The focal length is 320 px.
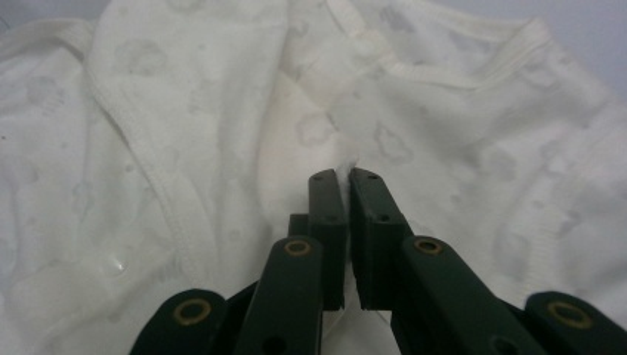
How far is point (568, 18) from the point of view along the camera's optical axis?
16.0 cm

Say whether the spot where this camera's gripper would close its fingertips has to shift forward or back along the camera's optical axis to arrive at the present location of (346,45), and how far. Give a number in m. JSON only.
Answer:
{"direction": "forward", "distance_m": 0.037}

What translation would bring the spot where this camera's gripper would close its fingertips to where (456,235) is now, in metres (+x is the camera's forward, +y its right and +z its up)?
(0.002, 0.043, -0.015)

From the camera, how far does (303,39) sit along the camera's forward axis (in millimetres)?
152

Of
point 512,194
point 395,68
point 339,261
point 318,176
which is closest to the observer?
point 339,261

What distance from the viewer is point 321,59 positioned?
14.6cm

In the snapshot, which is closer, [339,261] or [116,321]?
[339,261]

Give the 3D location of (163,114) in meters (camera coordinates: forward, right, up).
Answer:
(0.104, -0.049, 0.020)

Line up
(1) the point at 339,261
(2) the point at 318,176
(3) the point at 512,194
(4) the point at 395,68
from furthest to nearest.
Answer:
(4) the point at 395,68 > (3) the point at 512,194 > (2) the point at 318,176 > (1) the point at 339,261

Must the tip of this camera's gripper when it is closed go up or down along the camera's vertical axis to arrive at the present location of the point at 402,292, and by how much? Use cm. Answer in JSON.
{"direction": "down", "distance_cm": 2.0}

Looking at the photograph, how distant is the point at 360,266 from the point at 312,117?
0.06 metres

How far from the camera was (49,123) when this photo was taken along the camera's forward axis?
13.9 centimetres

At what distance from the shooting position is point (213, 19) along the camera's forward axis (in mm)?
122

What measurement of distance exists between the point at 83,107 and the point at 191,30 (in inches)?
2.59

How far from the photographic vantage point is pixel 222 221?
0.09 metres

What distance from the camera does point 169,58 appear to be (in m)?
0.11

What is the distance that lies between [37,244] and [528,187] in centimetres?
17.9

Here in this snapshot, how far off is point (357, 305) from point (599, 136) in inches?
4.83

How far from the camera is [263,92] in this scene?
0.11 metres

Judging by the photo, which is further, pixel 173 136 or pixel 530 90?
pixel 530 90

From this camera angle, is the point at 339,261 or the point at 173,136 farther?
the point at 173,136

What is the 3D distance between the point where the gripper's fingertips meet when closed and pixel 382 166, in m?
0.03

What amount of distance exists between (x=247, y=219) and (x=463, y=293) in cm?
5.8

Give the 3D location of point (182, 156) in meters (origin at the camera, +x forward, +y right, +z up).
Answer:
(0.098, -0.040, 0.006)

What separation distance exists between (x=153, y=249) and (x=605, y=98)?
0.620ft

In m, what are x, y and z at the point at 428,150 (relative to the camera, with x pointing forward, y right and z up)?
(0.127, 0.046, 0.011)

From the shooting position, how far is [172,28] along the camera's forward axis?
0.12 m
